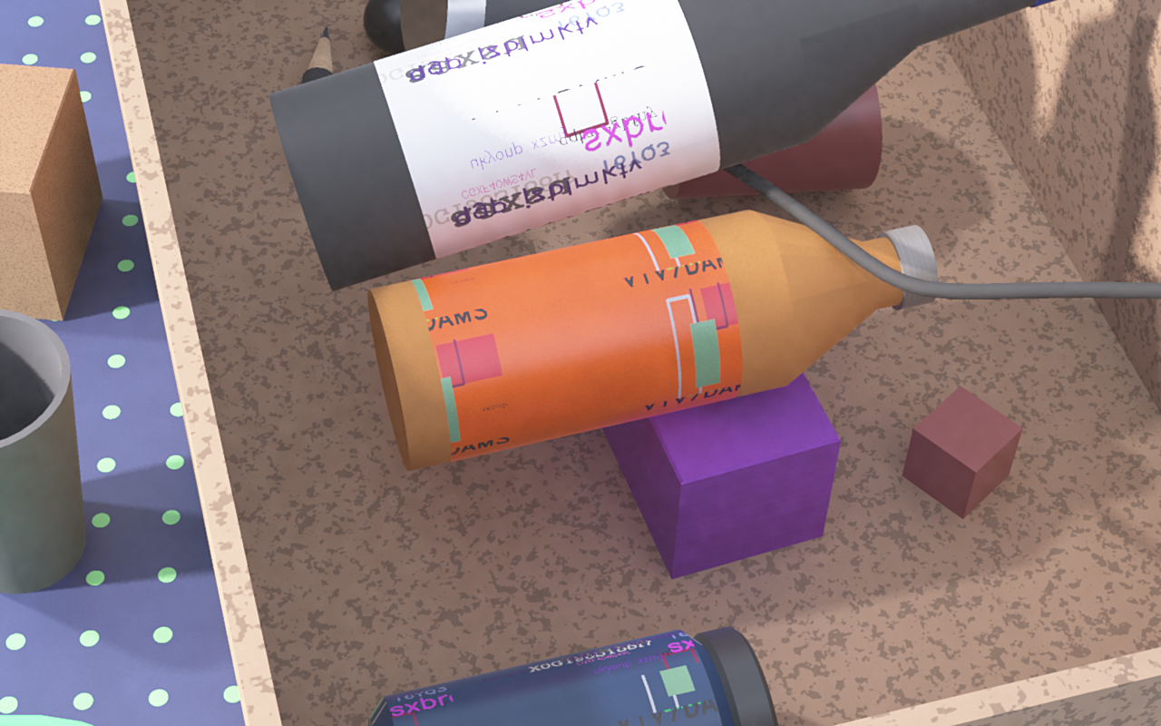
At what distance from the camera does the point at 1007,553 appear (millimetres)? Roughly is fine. 819 mm.
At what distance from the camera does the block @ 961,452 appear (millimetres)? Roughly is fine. 812 mm.
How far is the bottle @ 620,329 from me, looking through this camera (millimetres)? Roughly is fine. 729 mm.
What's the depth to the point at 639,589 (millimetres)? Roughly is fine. 804 mm.
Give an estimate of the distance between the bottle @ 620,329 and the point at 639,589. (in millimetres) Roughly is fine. 125 mm.
